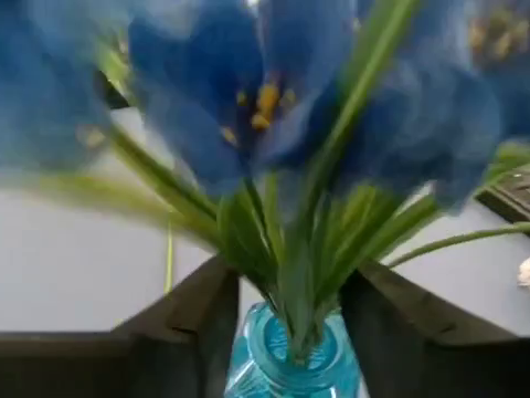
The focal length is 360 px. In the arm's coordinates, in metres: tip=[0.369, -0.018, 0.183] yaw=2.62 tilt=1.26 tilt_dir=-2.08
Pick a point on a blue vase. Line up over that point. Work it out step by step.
Blue vase: pixel (263, 376)
Spot straight below the gripper: (286, 362)
Offset right in the picture ≈ -0.010 m
Offset up in the picture ≈ -0.003 m
Picture right, in the arm's axes = (cos(yaw), sin(yaw)) = (cos(2.62), sin(2.62)) = (-0.867, 0.498)
Picture up, in the arm's axes = (-sin(yaw), cos(yaw)) = (-0.498, -0.867)
Move = offset right * picture right + offset up * picture up = -0.010 * (-0.867, 0.498) + (-0.003) * (-0.498, -0.867) = (0.010, -0.002) m
Goal = tip + move = (0.369, -0.018) + (0.010, -0.002) = (0.379, -0.020) m
Distance to move = sqrt(0.010^2 + (-0.002)^2) = 0.010 m
Lined up before moving (within 0.02 m)? 0.010 < 0.02, so yes
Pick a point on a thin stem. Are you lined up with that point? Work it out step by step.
Thin stem: pixel (522, 227)
Spot straight below the gripper: (286, 362)
Offset right in the picture ≈ 0.272 m
Offset up in the picture ≈ 0.208 m
Picture right, in the arm's axes = (cos(yaw), sin(yaw)) = (cos(2.62), sin(2.62)) = (-0.867, 0.498)
Picture up, in the arm's axes = (-sin(yaw), cos(yaw)) = (-0.498, -0.867)
Move = offset right * picture right + offset up * picture up = 0.272 * (-0.867, 0.498) + 0.208 * (-0.498, -0.867) = (-0.339, -0.045) m
Goal = tip + move = (0.369, -0.018) + (-0.339, -0.045) = (0.030, -0.063) m
Distance to move = sqrt((-0.339)^2 + (-0.045)^2) = 0.342 m
Lined up (within 0.02 m)? 0.342 >= 0.02, so no
